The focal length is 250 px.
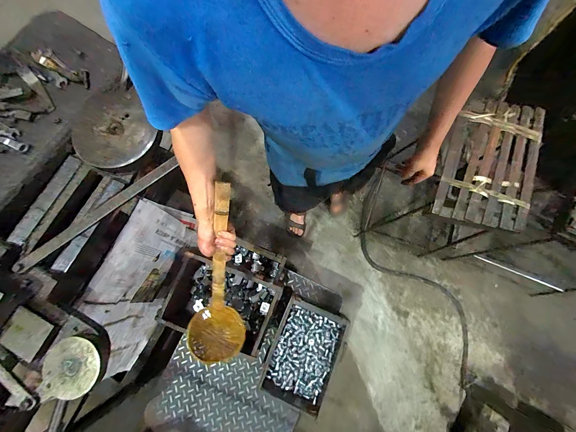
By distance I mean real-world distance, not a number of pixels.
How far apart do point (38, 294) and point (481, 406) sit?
164.3 cm

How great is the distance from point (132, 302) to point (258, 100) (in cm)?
77.9

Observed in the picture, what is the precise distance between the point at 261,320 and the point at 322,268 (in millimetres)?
514

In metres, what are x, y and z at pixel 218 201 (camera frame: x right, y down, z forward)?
(-0.140, -0.030, 0.504)

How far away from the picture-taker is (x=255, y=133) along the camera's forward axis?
60.34 inches

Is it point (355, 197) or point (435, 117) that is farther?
point (355, 197)

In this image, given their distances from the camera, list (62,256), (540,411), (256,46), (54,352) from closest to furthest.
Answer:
1. (256,46)
2. (54,352)
3. (62,256)
4. (540,411)

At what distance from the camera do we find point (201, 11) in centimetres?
19.6

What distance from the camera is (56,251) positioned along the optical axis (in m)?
0.50

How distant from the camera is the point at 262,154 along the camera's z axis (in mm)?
1516

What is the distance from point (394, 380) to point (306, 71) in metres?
1.46

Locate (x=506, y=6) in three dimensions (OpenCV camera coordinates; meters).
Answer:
(0.206, -0.198, 0.234)

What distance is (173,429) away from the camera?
3.320 feet

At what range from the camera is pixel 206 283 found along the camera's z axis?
898mm

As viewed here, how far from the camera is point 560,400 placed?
3.924ft

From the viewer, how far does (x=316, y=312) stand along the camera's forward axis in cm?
95.6

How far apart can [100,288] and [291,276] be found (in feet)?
2.30

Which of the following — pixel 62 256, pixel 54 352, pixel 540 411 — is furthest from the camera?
pixel 540 411

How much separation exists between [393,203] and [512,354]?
961mm

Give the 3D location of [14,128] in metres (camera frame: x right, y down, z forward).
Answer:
(-0.649, -0.207, 0.589)

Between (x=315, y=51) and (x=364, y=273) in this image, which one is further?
(x=364, y=273)

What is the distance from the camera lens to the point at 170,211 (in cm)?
78.5

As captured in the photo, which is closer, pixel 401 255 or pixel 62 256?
pixel 62 256
